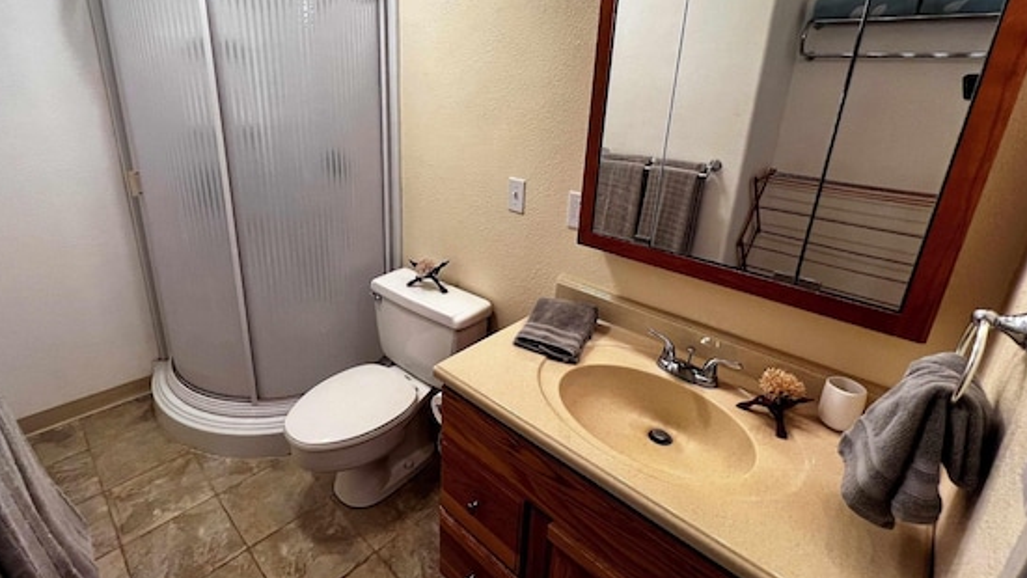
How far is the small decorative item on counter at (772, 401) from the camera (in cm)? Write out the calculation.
Edge pixels: (739, 401), (788, 437)
Real span ≈ 12.7 cm
Span in pixels = √((788 − 739)² + (437 − 401)²) = 61 px
Focal length ≈ 460 px
Depth = focal length × real span / span in pixels = 460 × 12.7 / 61 = 95.8 cm
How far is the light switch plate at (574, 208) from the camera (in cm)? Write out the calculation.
Edge pixels: (574, 190), (571, 230)
Real span ≈ 11.8 cm
Span in pixels = √((574 − 571)² + (230 − 190)²) = 40 px
Depth = focal length × real span / span in pixels = 460 × 11.8 / 40 = 135.7 cm
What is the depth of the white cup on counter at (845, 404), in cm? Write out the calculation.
Edge pixels: (840, 375), (840, 433)
Real span ≈ 11.8 cm
Span in pixels = 433 − 375 = 58 px
Depth = focal length × real span / span in pixels = 460 × 11.8 / 58 = 93.6 cm
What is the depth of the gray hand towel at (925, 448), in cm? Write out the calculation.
Edge pixels: (982, 388), (858, 517)
Real span ≈ 24.0 cm
Span in pixels = √((982 − 858)² + (517 − 388)²) = 179 px
Depth = focal length × real span / span in pixels = 460 × 24.0 / 179 = 61.7 cm
